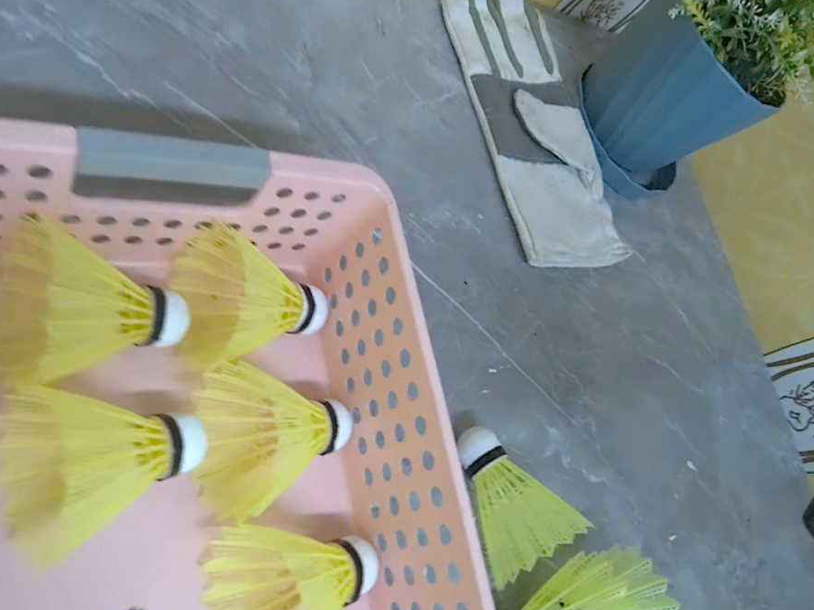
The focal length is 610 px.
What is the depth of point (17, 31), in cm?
31.9
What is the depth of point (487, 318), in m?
0.42
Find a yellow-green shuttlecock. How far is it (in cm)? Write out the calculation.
Pixel: (269, 430)
Endpoints: (208, 371), (296, 478)
Size in pixels = √((296 − 208)² + (478 − 371)²) = 139 px
True size ≈ 6.1 cm
Distance = focal length × true size / size in pixels = 610 × 6.1 / 139 = 26.8 cm
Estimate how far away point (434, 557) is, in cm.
27.2
